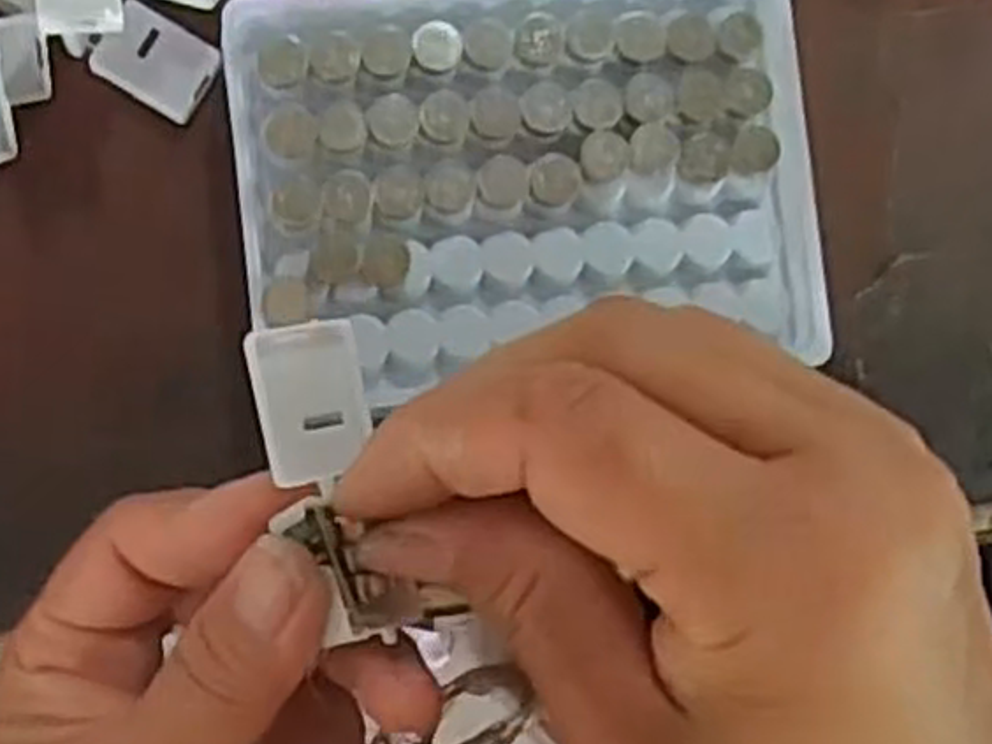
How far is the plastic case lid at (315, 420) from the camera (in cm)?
21.5
